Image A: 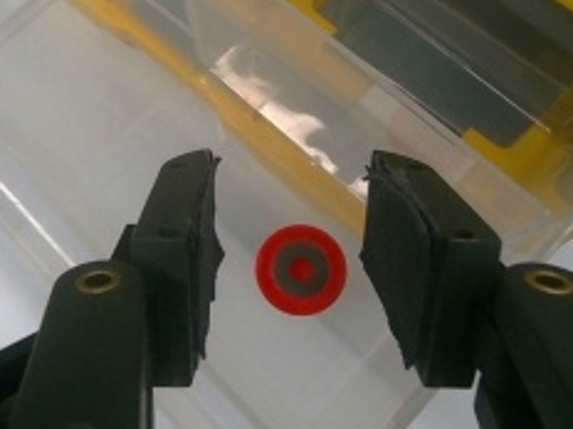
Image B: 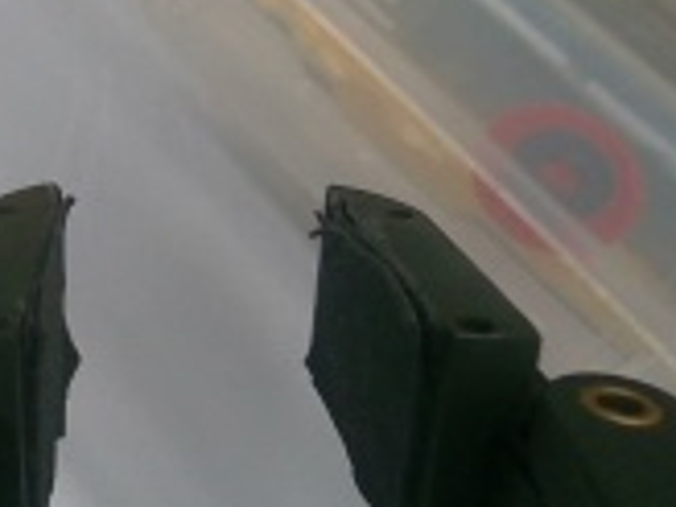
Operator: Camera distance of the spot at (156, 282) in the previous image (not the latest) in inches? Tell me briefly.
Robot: 3 inches from the camera.
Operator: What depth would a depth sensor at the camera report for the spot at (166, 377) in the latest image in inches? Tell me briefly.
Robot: Estimated at 10 inches.
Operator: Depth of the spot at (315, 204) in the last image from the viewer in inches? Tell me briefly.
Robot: Maybe 12 inches.
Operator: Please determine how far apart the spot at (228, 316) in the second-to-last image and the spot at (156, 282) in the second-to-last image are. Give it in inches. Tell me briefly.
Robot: Roughly 9 inches.
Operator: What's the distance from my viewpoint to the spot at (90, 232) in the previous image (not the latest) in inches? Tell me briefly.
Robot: Approximately 12 inches.
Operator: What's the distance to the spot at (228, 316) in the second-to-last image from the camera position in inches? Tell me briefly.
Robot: I'd estimate 12 inches.
